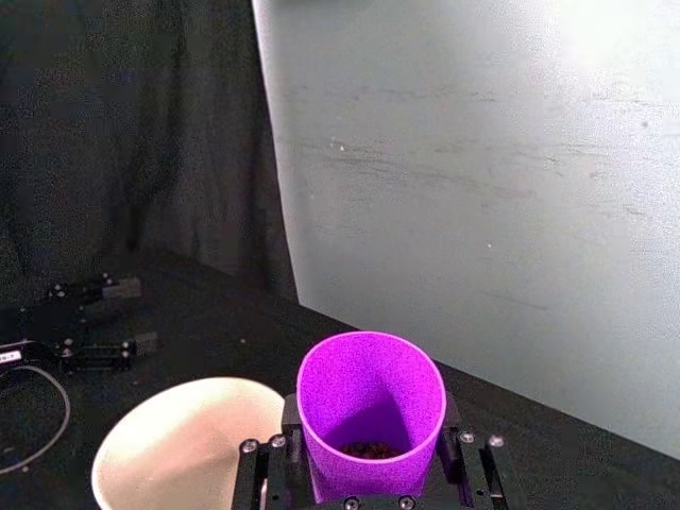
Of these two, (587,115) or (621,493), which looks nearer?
(621,493)

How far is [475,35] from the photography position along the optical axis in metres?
0.631

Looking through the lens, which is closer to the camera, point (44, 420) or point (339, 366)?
point (339, 366)

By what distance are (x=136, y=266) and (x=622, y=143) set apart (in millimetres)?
807

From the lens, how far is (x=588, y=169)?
592 mm

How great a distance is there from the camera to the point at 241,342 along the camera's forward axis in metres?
0.538

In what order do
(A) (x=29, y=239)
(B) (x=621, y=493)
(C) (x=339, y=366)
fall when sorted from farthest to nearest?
1. (A) (x=29, y=239)
2. (B) (x=621, y=493)
3. (C) (x=339, y=366)

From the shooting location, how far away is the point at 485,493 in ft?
0.386

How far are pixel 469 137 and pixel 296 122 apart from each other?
0.393 m

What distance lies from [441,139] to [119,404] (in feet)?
1.993

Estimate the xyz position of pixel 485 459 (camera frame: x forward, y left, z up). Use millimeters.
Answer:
(133, -47, -65)

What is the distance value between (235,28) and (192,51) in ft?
0.311

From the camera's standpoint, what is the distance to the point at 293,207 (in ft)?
3.277

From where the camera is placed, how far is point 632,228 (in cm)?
58.0

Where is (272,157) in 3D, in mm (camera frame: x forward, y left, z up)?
(873, 139, 204)

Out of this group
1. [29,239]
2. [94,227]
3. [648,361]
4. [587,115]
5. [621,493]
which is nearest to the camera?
[621,493]

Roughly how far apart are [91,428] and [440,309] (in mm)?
612

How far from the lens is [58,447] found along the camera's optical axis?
1.265 ft

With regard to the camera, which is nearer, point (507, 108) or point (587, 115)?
point (587, 115)

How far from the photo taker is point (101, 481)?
0.264 meters

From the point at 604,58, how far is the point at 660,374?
460 mm

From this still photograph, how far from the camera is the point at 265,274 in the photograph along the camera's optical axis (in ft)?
3.132

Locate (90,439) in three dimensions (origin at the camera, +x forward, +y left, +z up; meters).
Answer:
(0.396, 0.237, -0.176)
